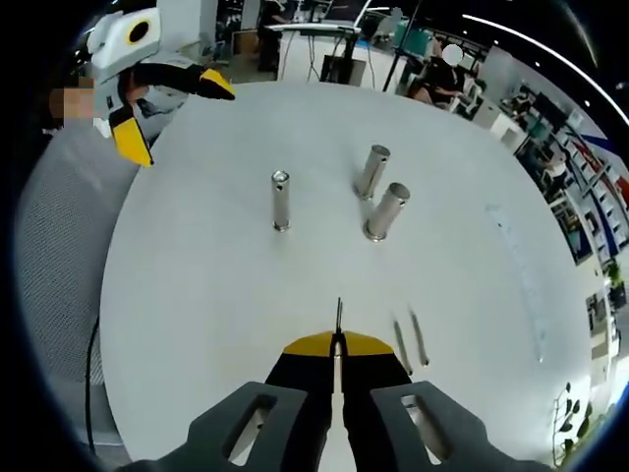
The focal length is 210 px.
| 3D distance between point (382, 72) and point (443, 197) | 77.5 inches |
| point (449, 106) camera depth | 65.1 inches |
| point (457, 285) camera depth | 8.1 inches |
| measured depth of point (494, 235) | 10.5 inches |
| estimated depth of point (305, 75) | 59.2 inches |
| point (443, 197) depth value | 10.9 inches |
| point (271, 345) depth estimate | 5.8 inches |
